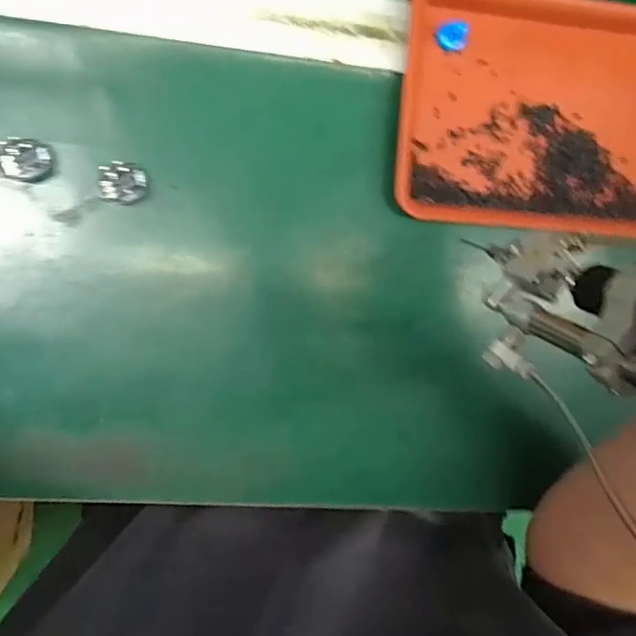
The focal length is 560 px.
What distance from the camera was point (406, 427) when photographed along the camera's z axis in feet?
1.30

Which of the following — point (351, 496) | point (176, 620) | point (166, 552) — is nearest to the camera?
point (176, 620)

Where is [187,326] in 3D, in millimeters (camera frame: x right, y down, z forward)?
(-87, 3, 382)

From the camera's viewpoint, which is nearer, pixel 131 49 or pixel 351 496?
pixel 131 49

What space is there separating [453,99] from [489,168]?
0.178 feet

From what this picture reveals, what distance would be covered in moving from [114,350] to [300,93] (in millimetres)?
208

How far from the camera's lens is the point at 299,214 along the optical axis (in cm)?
38.5

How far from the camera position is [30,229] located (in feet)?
1.14

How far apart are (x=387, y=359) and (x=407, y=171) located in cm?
13.1

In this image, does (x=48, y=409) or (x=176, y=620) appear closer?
(x=176, y=620)

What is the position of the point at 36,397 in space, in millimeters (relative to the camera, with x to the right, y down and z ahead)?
(-177, 47, 363)

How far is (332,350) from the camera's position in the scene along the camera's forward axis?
0.40m

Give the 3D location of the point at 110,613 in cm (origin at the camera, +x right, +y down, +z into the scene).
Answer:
(-10.4, 14.5, 30.5)

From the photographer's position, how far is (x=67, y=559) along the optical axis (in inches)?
13.33

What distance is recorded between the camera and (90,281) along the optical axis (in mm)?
360

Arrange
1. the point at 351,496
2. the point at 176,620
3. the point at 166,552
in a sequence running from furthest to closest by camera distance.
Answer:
the point at 351,496 > the point at 166,552 > the point at 176,620

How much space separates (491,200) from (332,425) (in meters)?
0.19

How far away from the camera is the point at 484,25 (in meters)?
0.36

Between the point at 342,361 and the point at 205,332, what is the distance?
9.7 cm

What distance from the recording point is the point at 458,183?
377 mm

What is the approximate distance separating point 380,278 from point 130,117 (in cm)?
19.8

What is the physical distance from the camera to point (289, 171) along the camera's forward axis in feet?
1.24

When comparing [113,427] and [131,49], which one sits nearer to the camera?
[131,49]
